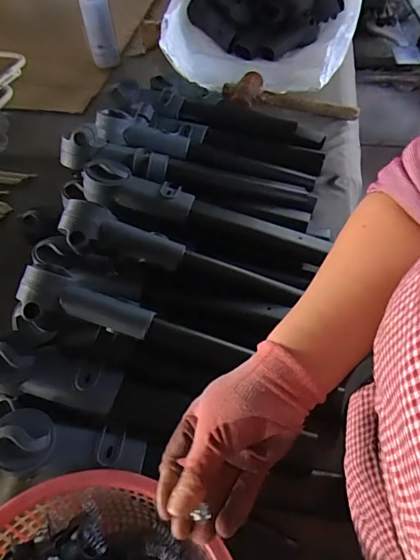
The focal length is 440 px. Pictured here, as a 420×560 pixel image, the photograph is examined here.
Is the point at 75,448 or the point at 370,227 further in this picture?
the point at 75,448

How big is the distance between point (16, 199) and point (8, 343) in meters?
0.423

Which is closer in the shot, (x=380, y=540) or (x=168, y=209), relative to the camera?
(x=380, y=540)

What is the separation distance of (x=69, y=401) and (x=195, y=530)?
9.20 inches

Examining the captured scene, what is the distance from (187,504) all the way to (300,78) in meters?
0.910

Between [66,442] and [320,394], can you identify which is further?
[66,442]

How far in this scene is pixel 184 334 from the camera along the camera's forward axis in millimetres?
518

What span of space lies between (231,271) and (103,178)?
22.7cm

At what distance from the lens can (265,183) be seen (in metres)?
0.718

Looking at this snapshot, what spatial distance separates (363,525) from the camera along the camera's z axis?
0.404 m

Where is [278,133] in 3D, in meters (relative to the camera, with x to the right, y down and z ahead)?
(0.131, -0.279, 0.830)

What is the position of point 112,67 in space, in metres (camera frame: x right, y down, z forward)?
(-0.244, -0.531, 1.094)

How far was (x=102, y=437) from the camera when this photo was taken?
486mm

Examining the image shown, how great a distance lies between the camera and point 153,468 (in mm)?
487

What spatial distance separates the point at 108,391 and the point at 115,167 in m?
0.327

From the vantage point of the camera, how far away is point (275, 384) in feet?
1.066

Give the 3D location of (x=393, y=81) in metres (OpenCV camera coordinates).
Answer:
(1.024, -1.105, 2.409)

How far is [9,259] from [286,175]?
520mm

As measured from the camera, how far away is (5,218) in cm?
81.3

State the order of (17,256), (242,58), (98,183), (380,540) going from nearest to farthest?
(380,540)
(98,183)
(17,256)
(242,58)

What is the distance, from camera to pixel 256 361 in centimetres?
33.7

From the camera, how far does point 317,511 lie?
48.8 cm

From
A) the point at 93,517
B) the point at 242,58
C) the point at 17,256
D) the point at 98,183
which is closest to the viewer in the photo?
the point at 93,517
